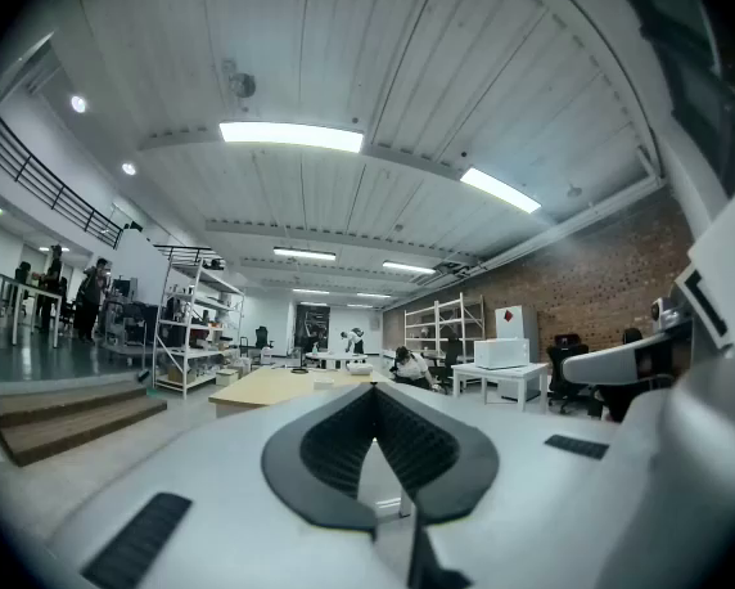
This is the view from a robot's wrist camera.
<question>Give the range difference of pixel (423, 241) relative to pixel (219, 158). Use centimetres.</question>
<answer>199 cm, approximately.</answer>
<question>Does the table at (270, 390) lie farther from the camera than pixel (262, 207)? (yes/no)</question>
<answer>No</answer>
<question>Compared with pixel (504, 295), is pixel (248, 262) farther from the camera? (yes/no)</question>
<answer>Yes</answer>
